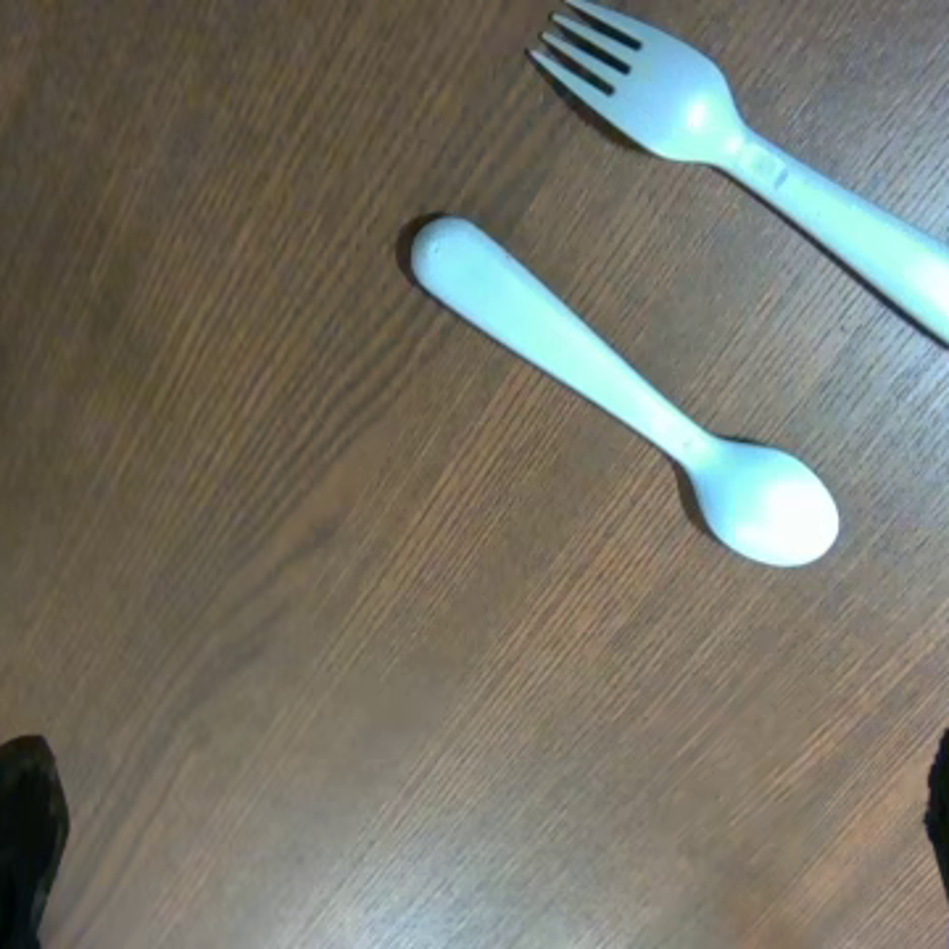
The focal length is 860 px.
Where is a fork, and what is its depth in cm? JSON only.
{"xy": [655, 88], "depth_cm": 22.0}
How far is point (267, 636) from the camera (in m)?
0.287
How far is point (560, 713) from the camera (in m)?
0.296
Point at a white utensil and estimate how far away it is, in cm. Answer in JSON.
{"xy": [765, 502], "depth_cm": 26.0}
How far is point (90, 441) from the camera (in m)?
0.264
